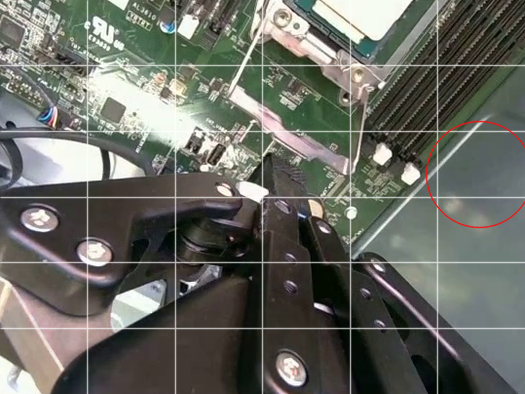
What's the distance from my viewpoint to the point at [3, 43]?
7.4 inches.
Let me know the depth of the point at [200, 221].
4.5 inches.
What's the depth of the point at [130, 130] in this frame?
8.3 inches.
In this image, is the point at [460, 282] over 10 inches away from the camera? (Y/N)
N.
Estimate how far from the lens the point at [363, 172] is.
8.9 inches.
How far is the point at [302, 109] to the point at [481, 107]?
3.8 inches.
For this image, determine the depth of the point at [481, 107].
8.3 inches.
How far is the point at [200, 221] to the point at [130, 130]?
4.7 inches.
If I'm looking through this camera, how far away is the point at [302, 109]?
8.2 inches.
